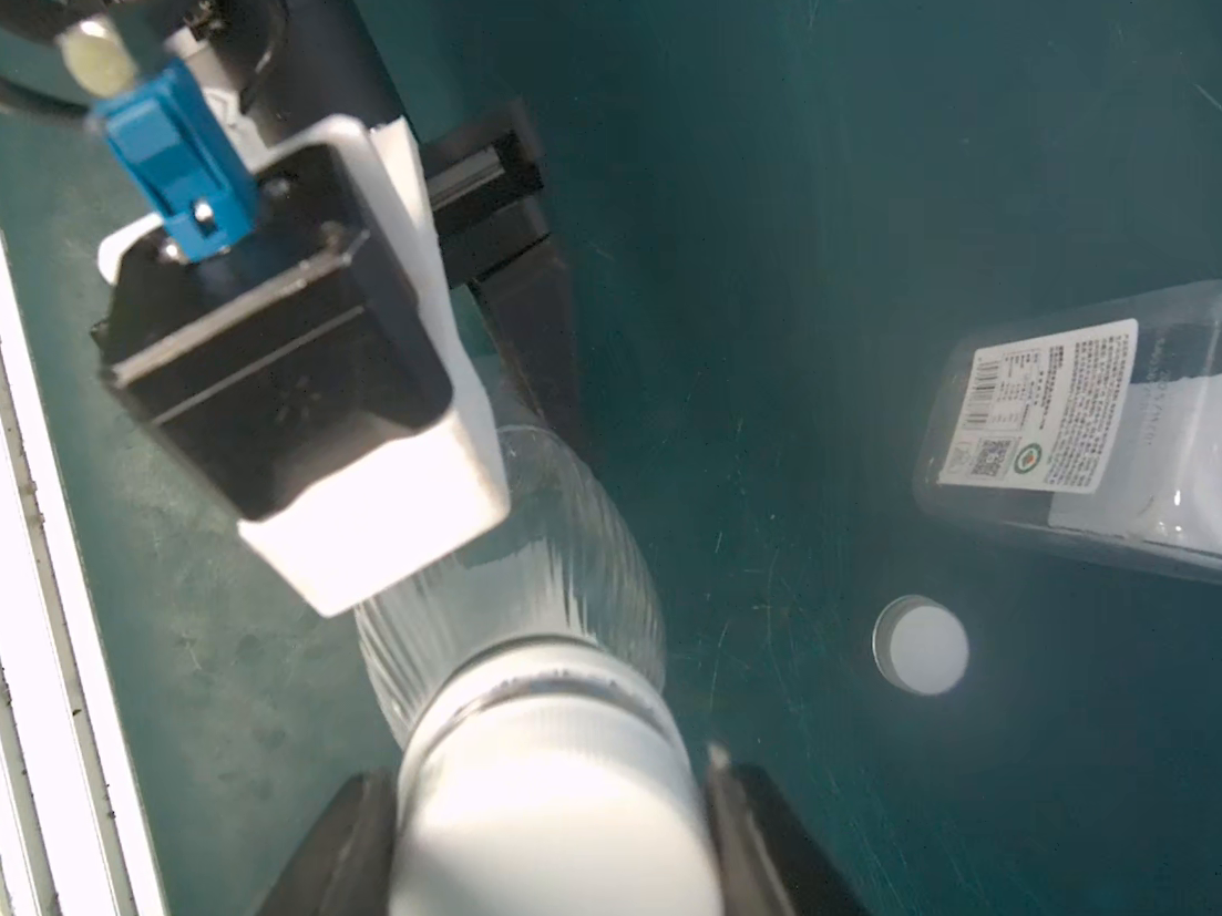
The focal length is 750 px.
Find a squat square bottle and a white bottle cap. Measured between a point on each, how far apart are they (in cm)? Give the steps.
Squat square bottle: pixel (1139, 442), depth ≈ 23.8 cm
White bottle cap: pixel (551, 878), depth ≈ 8.5 cm
Offset in the image plane ≈ 19.4 cm
Depth offset = 23.8 - 8.5 = 15.3 cm
Total distance = √(offset in the image plane² + depth offset²) = √(19.4² + 15.3²) = 24.7 cm
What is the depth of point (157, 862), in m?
0.320
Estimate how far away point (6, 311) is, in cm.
33.5
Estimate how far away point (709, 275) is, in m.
0.360
